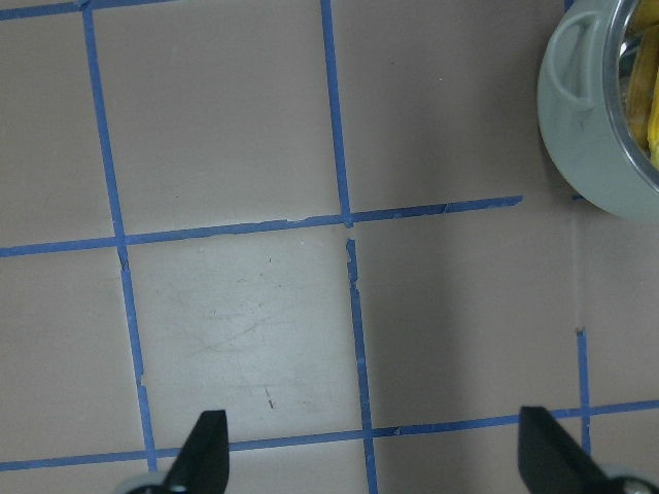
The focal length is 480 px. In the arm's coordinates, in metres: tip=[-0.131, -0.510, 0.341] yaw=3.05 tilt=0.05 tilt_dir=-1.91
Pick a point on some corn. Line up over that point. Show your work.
Corn: at (644, 72)
Going straight down, the gripper lands at: (342, 283)
Gap right in the picture ≈ 0.281 m
Gap up in the picture ≈ 0.197 m
Picture right, in the arm's axes = (cos(yaw), sin(yaw)) = (cos(3.05), sin(3.05)) = (-0.996, 0.091)
Picture up, in the arm's axes = (-sin(yaw), cos(yaw)) = (-0.091, -0.996)
Move = gap right * picture right + gap up * picture up = 0.281 * (-0.996, 0.091) + 0.197 * (-0.091, -0.996) = (-0.298, -0.171) m
New position = tip + move = (-0.131, -0.510) + (-0.298, -0.171) = (-0.429, -0.681) m
Length of the move = sqrt((-0.298)^2 + (-0.171)^2) = 0.344 m
Lined up already (within 0.02 m)? 0.344 >= 0.02, so no
